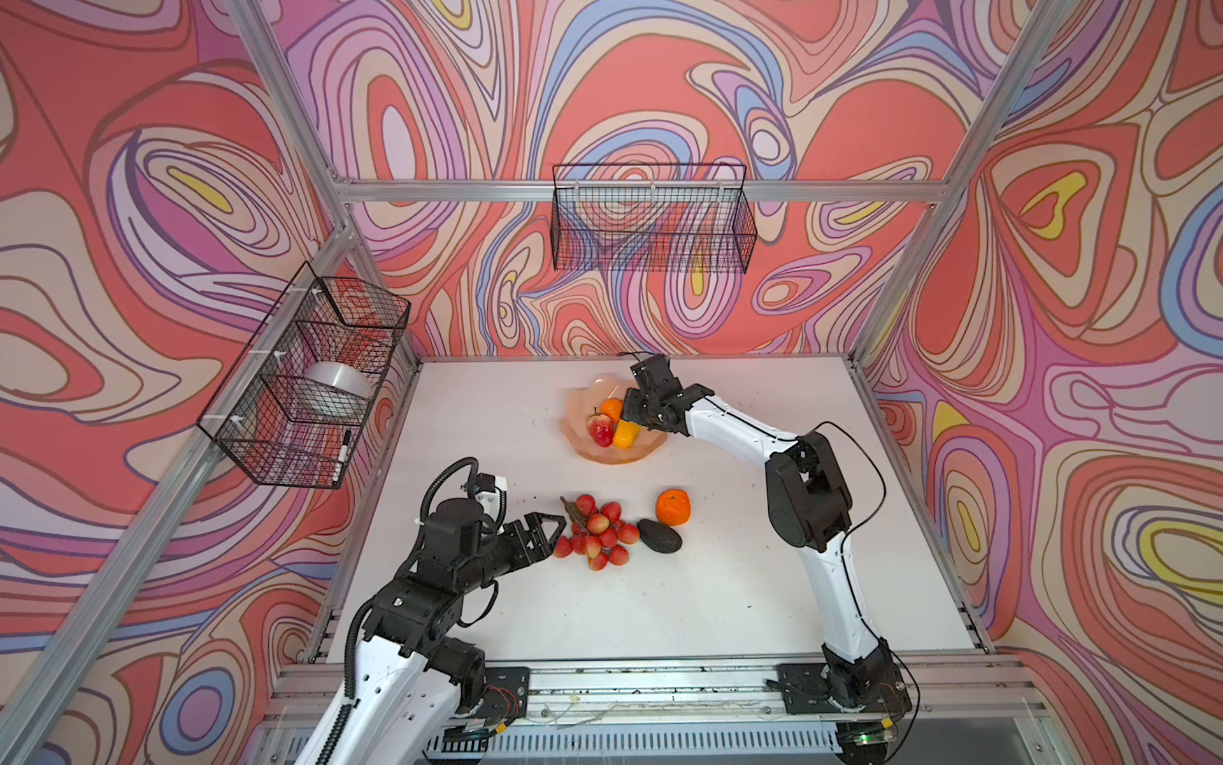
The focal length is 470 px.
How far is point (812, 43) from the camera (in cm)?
77.4
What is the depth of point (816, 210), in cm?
99.1
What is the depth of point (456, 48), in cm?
77.0
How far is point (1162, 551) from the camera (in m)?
0.579
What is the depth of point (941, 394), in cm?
95.9
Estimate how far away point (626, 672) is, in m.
0.783
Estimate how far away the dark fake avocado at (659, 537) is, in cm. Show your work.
Edge pixels: (637, 528), (681, 546)
True span ~ 8.7 cm
Span in the image = sqrt((681 - 637)**2 + (546 - 528)**2) = 48 px
Depth = focal length * true span / span in the image = 470 * 8.7 / 48 = 85.2 cm
